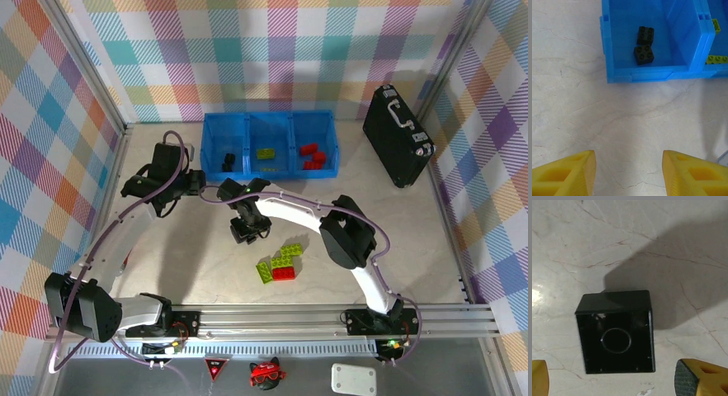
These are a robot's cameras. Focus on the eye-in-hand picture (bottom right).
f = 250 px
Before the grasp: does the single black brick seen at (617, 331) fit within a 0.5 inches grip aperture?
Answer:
No.
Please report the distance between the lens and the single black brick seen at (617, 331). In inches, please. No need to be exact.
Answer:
~4 inches.
